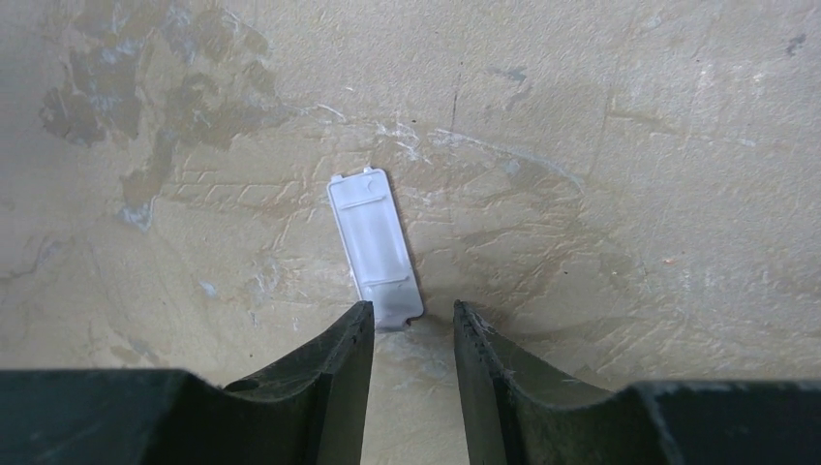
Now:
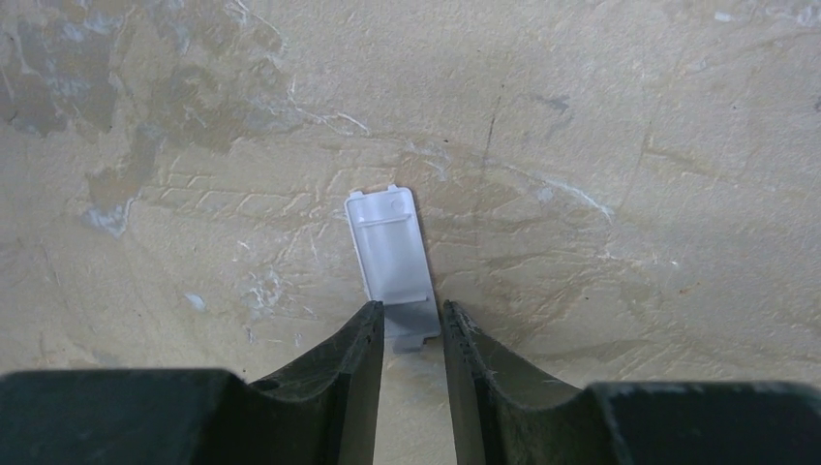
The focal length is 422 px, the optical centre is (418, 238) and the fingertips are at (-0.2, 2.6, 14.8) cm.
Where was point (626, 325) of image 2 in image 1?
[611, 301]
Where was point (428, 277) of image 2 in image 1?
[407, 257]
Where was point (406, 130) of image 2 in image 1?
[377, 114]
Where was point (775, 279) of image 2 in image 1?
[770, 243]
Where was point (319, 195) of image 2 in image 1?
[305, 182]
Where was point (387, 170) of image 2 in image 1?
[363, 154]
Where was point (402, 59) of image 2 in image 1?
[369, 48]
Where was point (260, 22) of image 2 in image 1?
[249, 29]
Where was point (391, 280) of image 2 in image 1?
[373, 262]
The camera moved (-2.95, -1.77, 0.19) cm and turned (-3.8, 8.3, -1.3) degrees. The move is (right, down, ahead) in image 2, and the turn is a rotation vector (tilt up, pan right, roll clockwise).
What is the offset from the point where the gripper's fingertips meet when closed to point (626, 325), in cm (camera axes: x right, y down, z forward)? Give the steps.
In image 1: (611, 301)
Lens distortion: small
With the camera's turn undone = (611, 301) rotated by (3.8, -8.3, 1.3) degrees = (539, 273)
Parallax in x = 539 - 626 = -87 px
Pixels from centre = 539 - 418 = 121 px
Depth = (focal length * move right - pixels from centre * move ahead) / parallax = (422 * (-2.95) - 121 * 0.19) / (-87) = (-1244.9 - 22.99) / (-87) = -1267.89 / (-87) = 14.6 cm
Right of the camera = (x - centre x) * depth / focal length = (626 - 418) * 14.6 / 422 = 7.2 cm
Down from the camera = (y - centre y) * depth / focal length = (325 - 238) * 14.6 / 422 = 3.0 cm
Offset = (right, down, depth) - fingertips = (7.2, 3.0, 14.6) - (-0.2, 2.6, 14.8) = (7.4, 0.4, -0.2) cm
Between the fingers? no
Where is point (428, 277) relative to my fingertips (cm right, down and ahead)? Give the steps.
In image 1: (407, 257)
Lens distortion: small
With the camera's turn undone = (407, 257) rotated by (3.8, -8.3, 1.3) degrees = (345, 228)
Parallax in x = 345 - 428 = -83 px
Pixels from centre = 345 - 418 = -73 px
Depth = (focal length * move right - pixels from centre * move ahead) / parallax = (422 * (-2.95) - (-73) * 0.19) / (-83) = (-1244.9 - (-13.87)) / (-83) = -1231.03 / (-83) = 14.8 cm
Right of the camera = (x - centre x) * depth / focal length = (428 - 418) * 14.8 / 422 = 0.4 cm
Down from the camera = (y - centre y) * depth / focal length = (277 - 238) * 14.8 / 422 = 1.4 cm
Offset = (right, down, depth) - fingertips = (0.4, 1.4, 14.8) - (-0.2, 2.6, 14.8) = (0.6, -1.2, 0.0) cm
Between the fingers? maybe
